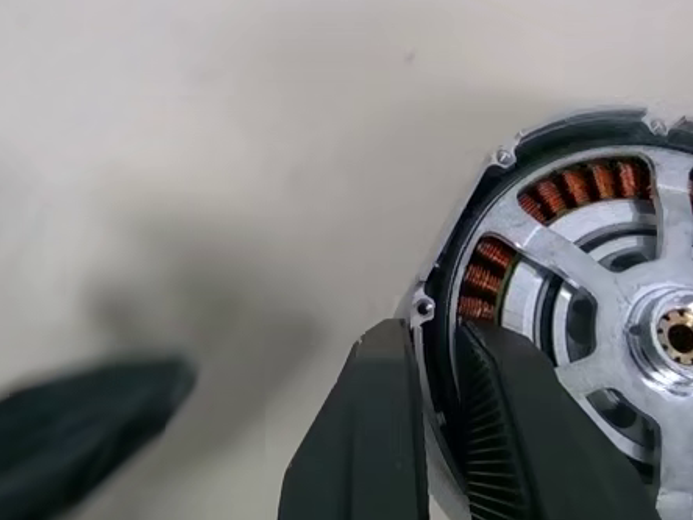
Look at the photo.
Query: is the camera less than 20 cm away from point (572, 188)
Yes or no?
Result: yes
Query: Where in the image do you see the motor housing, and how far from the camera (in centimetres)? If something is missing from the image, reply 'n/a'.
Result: (576, 186), 10.8 cm
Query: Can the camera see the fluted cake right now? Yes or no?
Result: no
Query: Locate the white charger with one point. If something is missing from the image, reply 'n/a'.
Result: n/a
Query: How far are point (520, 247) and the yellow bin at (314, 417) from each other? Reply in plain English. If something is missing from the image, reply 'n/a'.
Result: n/a
